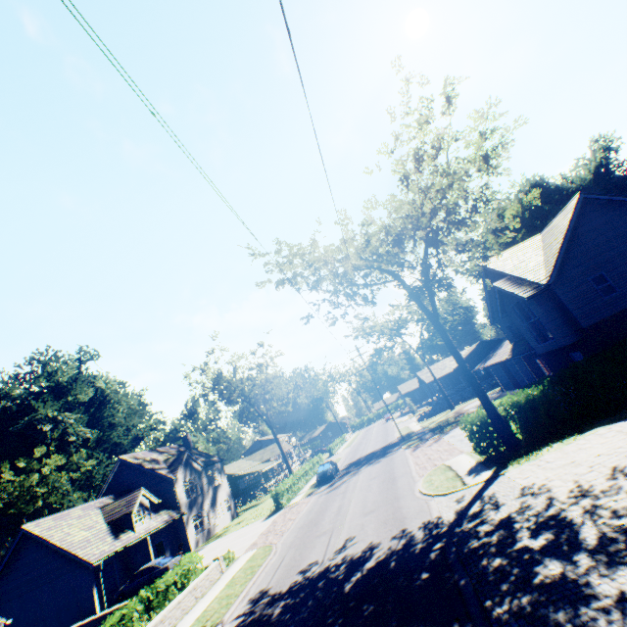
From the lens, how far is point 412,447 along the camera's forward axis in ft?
95.2

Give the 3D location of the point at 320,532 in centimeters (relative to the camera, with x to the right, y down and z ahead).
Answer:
(40, 1204, 1723)

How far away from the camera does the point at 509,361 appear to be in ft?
103

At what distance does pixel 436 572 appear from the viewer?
28.8 ft

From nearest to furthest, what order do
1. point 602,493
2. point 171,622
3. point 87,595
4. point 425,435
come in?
1. point 602,493
2. point 171,622
3. point 87,595
4. point 425,435

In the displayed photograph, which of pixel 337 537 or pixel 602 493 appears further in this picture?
pixel 337 537

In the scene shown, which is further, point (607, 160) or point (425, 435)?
point (607, 160)

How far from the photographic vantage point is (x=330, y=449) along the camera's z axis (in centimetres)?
5966

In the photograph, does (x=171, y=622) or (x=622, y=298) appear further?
(x=622, y=298)

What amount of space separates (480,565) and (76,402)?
2502 inches

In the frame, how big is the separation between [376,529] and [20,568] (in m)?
27.2

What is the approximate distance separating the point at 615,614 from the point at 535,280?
19905mm

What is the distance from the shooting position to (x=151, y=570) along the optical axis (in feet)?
73.7

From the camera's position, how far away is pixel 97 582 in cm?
2362

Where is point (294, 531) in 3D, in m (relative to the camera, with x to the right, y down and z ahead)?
(-1.21, 13.82, 19.88)

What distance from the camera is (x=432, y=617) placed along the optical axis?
7184mm

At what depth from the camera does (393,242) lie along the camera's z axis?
858 inches

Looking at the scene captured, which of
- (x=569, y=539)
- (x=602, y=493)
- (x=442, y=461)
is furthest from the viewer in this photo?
(x=442, y=461)

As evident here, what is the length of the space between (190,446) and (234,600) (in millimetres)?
33490

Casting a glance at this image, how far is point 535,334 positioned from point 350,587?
68.1 ft

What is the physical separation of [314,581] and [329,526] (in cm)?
605

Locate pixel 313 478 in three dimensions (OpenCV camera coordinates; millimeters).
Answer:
(61, 20717, 39344)

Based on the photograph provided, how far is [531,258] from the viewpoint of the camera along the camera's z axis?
77.8 feet
